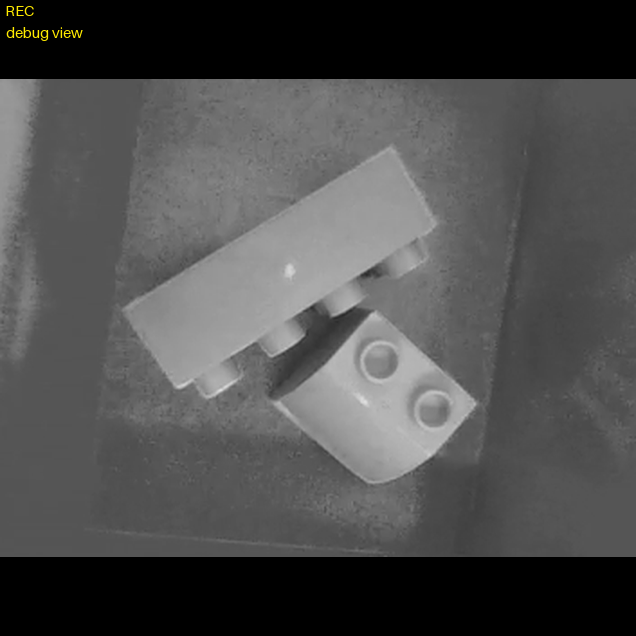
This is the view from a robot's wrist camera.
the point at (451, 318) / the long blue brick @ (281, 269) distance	6 cm
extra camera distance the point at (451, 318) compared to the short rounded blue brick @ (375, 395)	3 cm
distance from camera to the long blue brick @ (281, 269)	15 cm
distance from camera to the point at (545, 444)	15 cm
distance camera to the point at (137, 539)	17 cm
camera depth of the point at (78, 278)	14 cm
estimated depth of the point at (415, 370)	15 cm
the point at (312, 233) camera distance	15 cm
